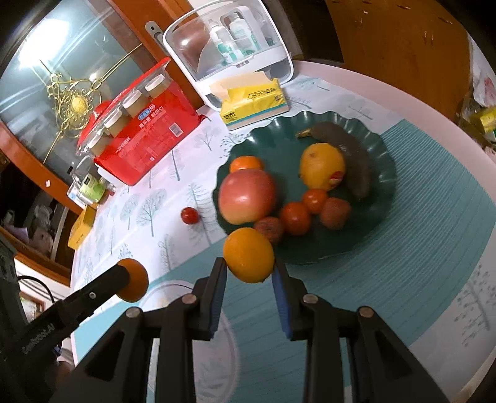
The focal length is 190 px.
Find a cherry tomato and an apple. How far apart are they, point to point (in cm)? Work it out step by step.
Cherry tomato: pixel (190, 215), depth ≈ 27.2 cm
Apple: pixel (246, 195), depth ≈ 19.1 cm
Gap across the image ≈ 8.8 cm
Depth gap = 27.2 - 19.1 = 8.1 cm
Total distance = sqrt(gap across the image^2 + depth gap^2) = sqrt(8.8^2 + 8.1^2) = 12.0 cm
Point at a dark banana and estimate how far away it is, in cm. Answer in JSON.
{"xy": [350, 155], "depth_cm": 18.8}
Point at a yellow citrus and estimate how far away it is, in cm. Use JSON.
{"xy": [322, 166], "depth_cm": 17.7}
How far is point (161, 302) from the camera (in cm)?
24.0
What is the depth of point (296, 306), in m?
0.074
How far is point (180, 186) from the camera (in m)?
0.354
